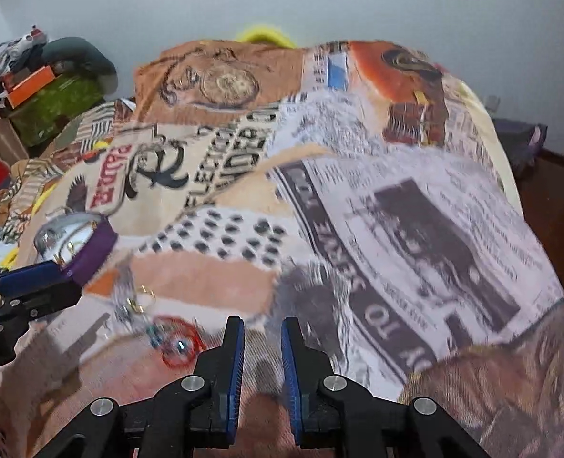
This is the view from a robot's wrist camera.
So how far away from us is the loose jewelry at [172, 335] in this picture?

about 16.6 cm

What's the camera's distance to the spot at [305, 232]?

about 22.3 cm

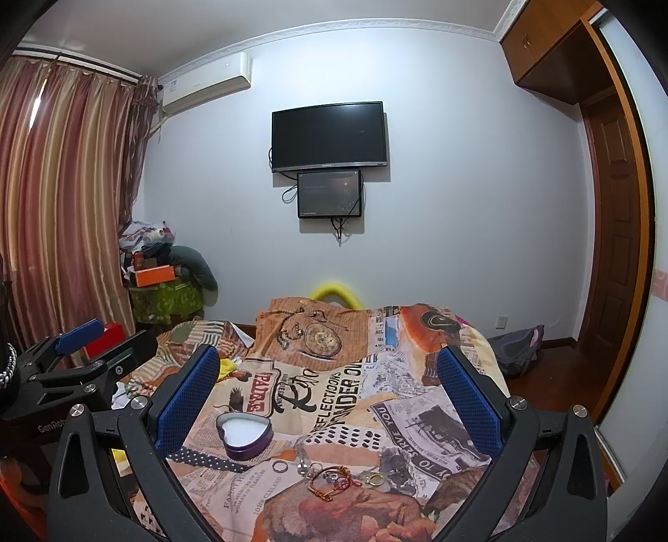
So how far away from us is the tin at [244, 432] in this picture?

about 37.9 cm

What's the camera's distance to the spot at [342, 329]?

about 92.8 cm

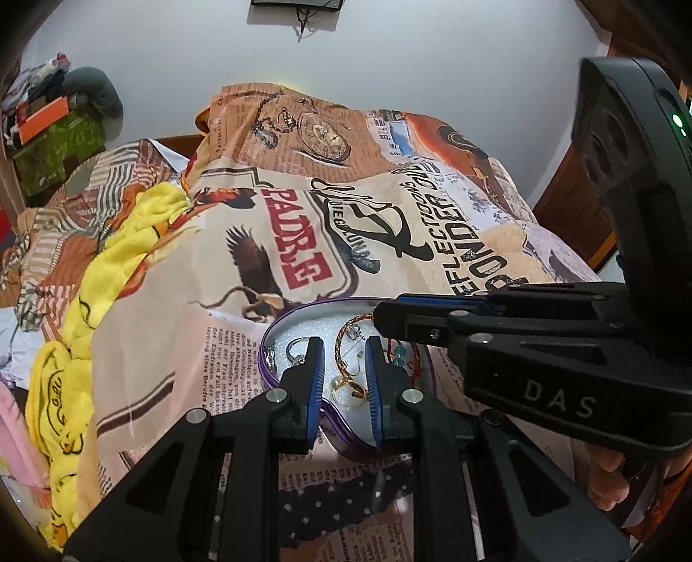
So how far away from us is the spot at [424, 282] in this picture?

about 23.1 cm

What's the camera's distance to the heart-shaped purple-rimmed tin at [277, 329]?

about 15.0 cm

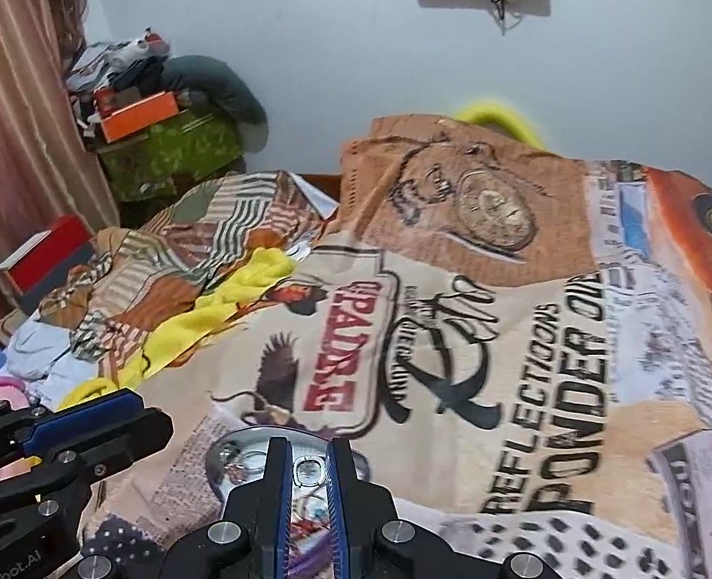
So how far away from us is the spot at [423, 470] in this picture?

about 24.9 cm

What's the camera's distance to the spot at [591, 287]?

about 37.3 cm

